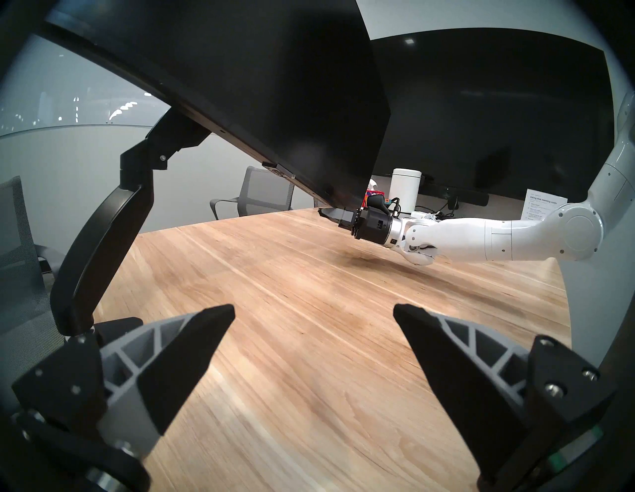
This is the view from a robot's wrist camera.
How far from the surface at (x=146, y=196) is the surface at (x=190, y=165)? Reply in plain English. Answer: The surface at (x=146, y=196) lies at a distance from the surface at (x=190, y=165) of about 94.6 in.
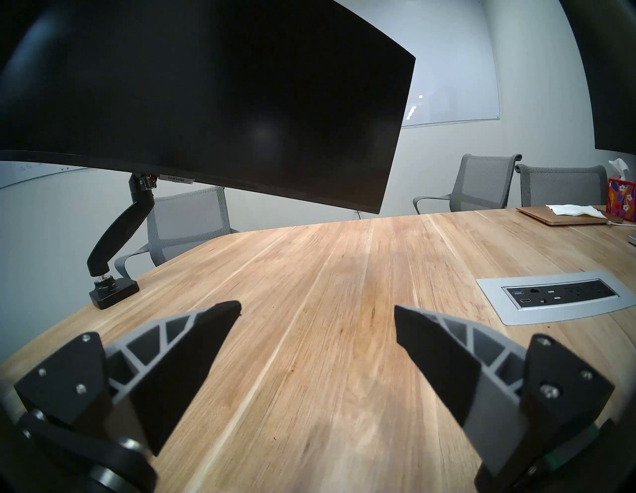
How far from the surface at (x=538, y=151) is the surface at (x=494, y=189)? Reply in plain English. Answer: The surface at (x=538, y=151) lies at a distance from the surface at (x=494, y=189) of about 60.2 in.
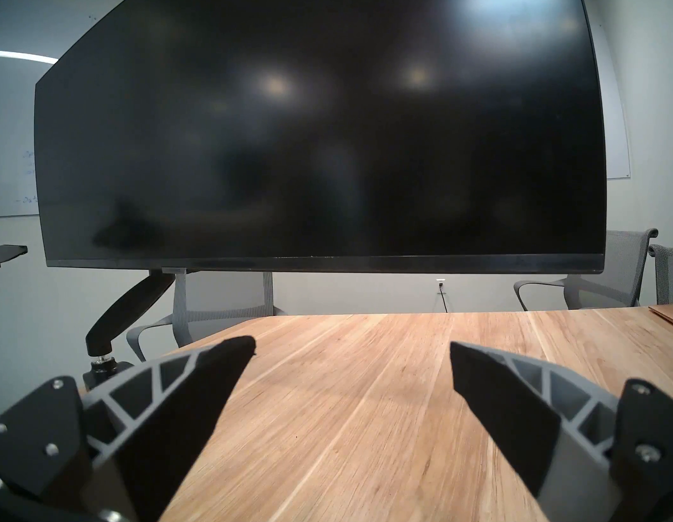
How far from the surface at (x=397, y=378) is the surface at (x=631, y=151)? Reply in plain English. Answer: The surface at (x=397, y=378) lies at a distance from the surface at (x=631, y=151) of about 100.1 in.
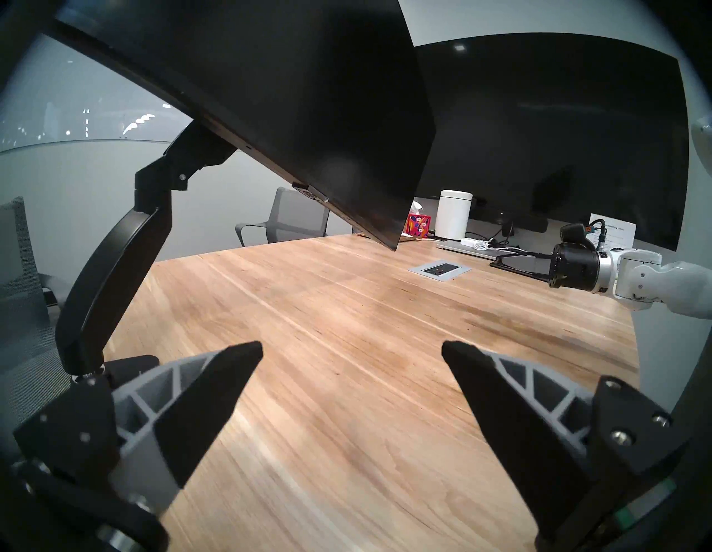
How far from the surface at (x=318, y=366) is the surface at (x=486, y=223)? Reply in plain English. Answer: The surface at (x=318, y=366) lies at a distance from the surface at (x=486, y=223) of about 58.1 in.
